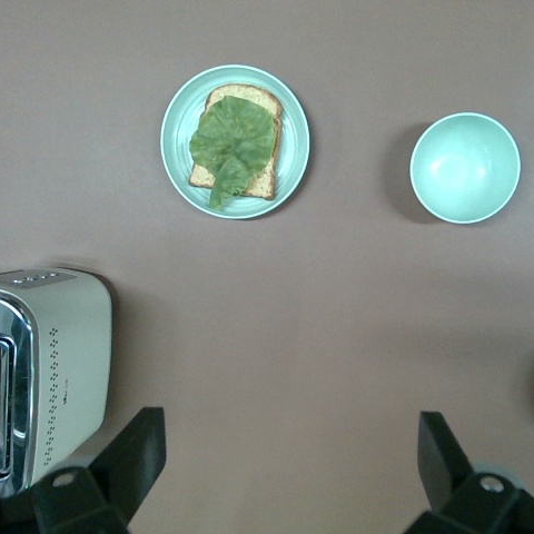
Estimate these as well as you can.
Q: If a hand at the photo's centre retreats from the toaster, does it go right or left?
A: right
Q: If this photo were printed on thin paper and viewed from the back against a light, which side would the toaster be on, left or right?
A: right
